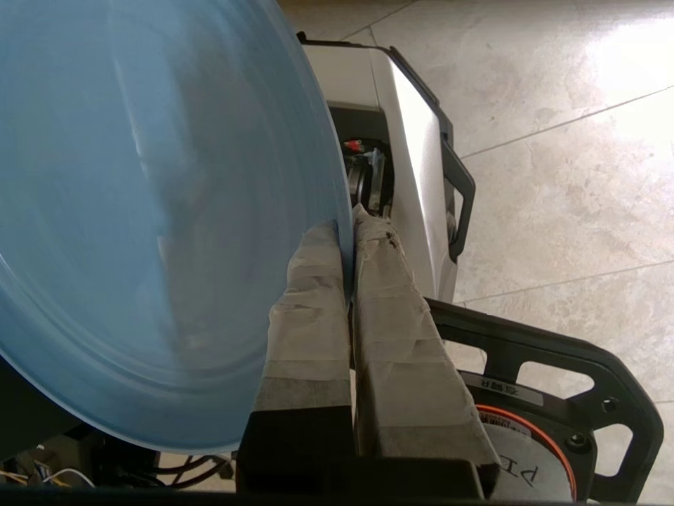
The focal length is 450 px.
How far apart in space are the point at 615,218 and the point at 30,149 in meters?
1.019

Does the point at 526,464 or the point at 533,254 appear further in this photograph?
the point at 533,254

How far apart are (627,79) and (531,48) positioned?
175 mm

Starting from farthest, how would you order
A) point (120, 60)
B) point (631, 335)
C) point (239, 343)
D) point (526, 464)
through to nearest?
point (631, 335) → point (526, 464) → point (239, 343) → point (120, 60)

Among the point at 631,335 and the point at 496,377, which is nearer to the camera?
the point at 496,377

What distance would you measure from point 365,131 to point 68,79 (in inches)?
26.69

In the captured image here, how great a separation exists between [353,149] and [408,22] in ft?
1.025

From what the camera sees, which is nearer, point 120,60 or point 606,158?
point 120,60

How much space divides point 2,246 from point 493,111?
0.922 m

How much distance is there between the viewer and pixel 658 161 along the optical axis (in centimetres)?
87.4

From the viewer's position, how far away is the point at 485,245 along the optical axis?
1.047 m

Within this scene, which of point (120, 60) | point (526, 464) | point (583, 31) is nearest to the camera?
point (120, 60)

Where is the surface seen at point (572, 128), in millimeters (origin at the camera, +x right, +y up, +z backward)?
(455, 242, -900)

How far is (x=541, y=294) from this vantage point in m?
1.045

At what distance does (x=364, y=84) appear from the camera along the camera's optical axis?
2.518 feet

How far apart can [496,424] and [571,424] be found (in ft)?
0.123

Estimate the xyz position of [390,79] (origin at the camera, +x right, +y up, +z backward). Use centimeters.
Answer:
(8.7, 28.6, -74.9)

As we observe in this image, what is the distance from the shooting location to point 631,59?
82.8 centimetres

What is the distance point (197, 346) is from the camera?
19.8 cm

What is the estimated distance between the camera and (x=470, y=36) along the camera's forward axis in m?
0.896

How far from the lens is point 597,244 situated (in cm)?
96.5

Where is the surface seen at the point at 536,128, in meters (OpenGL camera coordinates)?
(0.396, 0.247, -0.921)

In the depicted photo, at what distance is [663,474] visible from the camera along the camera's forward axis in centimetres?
110.6
